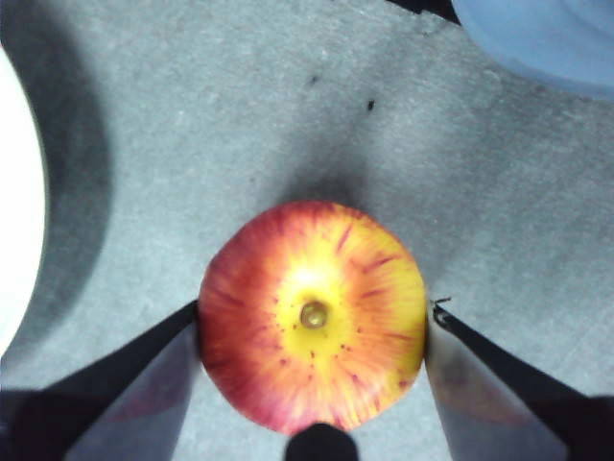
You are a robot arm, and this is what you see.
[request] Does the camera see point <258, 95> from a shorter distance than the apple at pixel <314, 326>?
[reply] no
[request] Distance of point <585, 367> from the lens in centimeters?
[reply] approximately 18.3 cm
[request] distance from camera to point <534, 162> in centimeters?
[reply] approximately 17.6 cm
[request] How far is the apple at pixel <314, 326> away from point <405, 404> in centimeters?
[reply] approximately 9.1 cm
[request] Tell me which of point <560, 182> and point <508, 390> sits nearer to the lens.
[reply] point <508, 390>
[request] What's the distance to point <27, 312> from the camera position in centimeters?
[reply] approximately 18.0 cm
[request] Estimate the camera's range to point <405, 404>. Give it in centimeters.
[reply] approximately 18.4 cm
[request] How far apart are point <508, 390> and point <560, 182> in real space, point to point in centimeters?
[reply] approximately 12.2 cm
